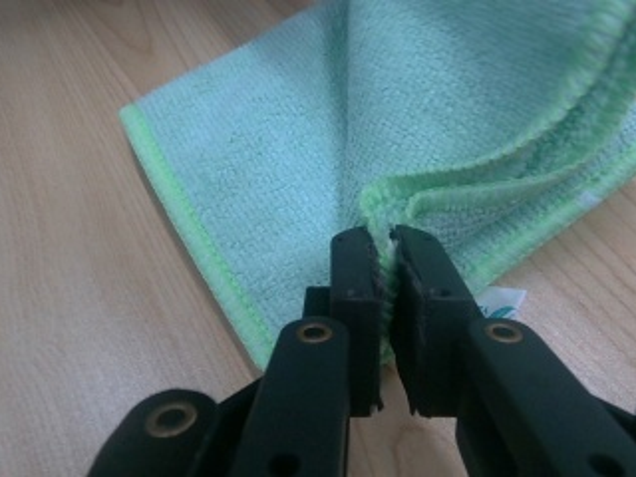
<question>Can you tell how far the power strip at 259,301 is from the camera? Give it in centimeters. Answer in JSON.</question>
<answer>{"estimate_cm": null}</answer>
